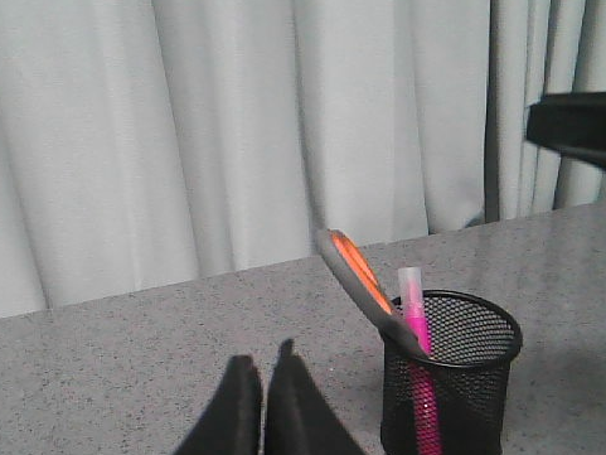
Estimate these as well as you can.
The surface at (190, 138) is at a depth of 63 centimeters.
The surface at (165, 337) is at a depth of 57 centimeters.
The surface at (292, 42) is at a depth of 64 centimeters.
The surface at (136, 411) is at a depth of 48 centimeters.
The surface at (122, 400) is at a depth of 49 centimeters.
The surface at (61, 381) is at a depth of 51 centimeters.
